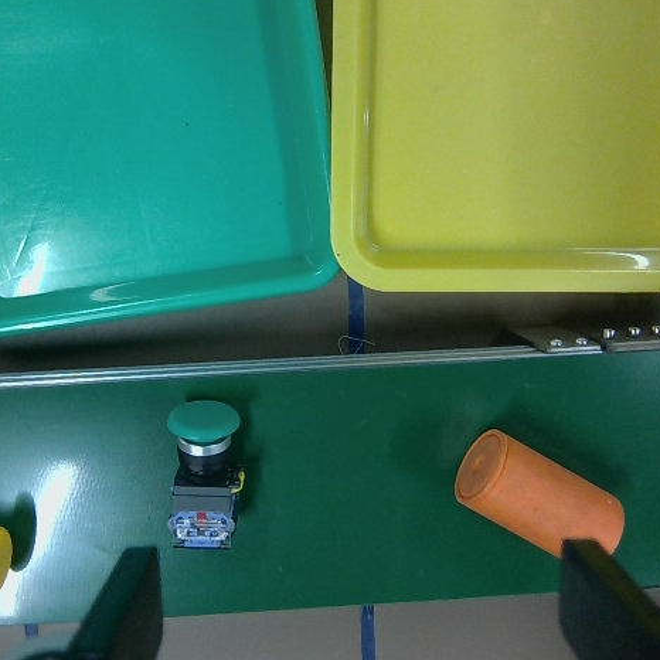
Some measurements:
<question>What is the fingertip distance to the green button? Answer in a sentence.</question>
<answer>The straight-line distance between the gripper tips and the green button is 21.3 cm.</answer>
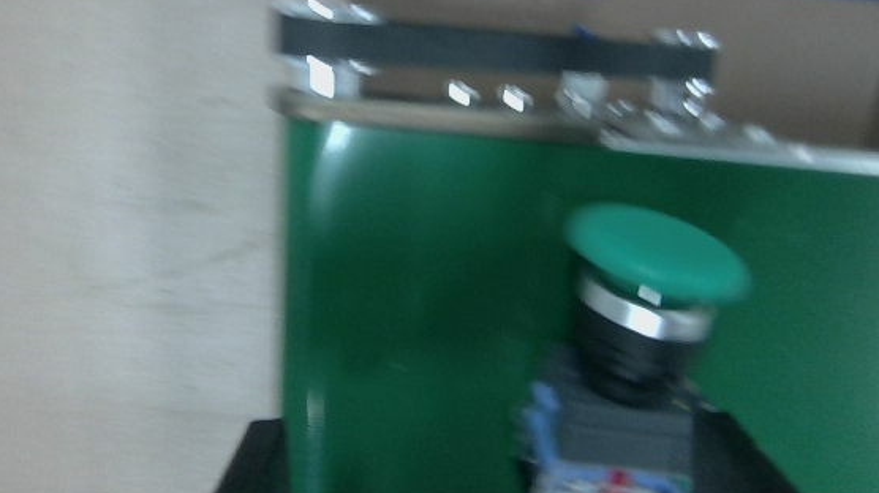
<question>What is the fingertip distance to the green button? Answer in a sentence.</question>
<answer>The straight-line distance between the gripper tips and the green button is 5.7 cm.</answer>
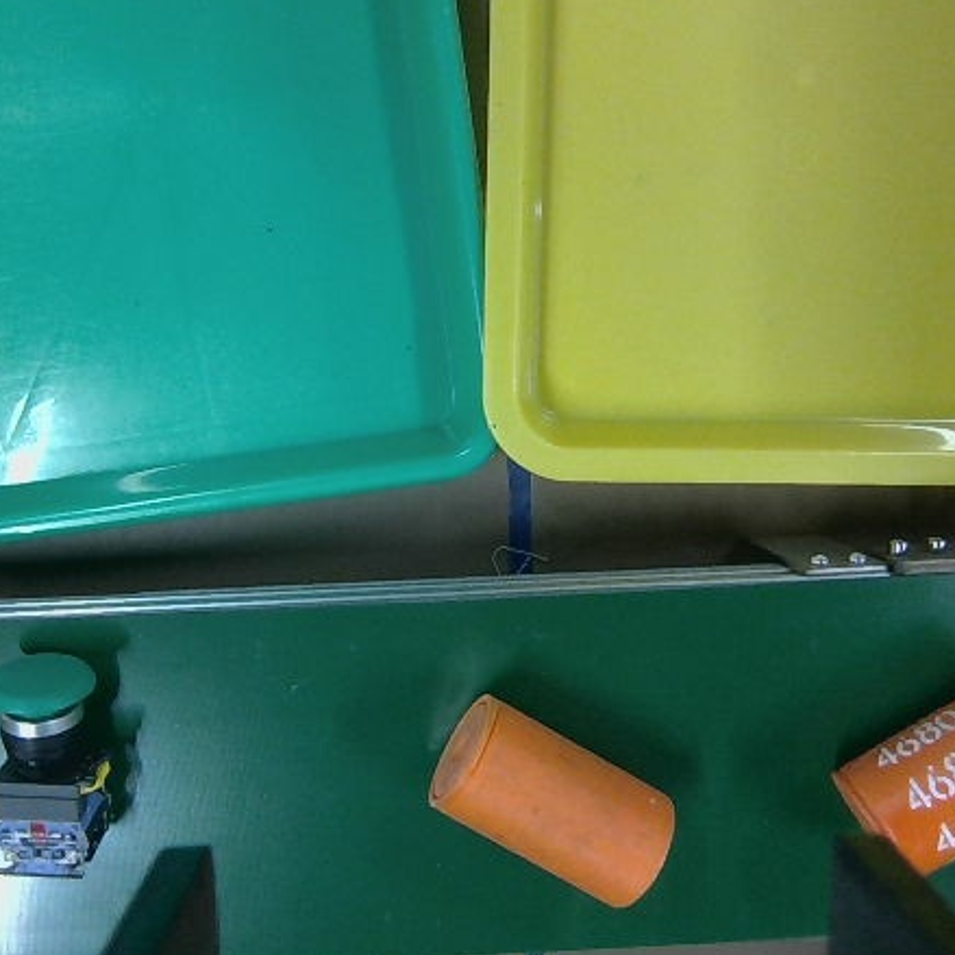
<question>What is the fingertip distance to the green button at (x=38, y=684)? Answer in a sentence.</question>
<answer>The straight-line distance between the gripper tips and the green button at (x=38, y=684) is 27.0 cm.</answer>
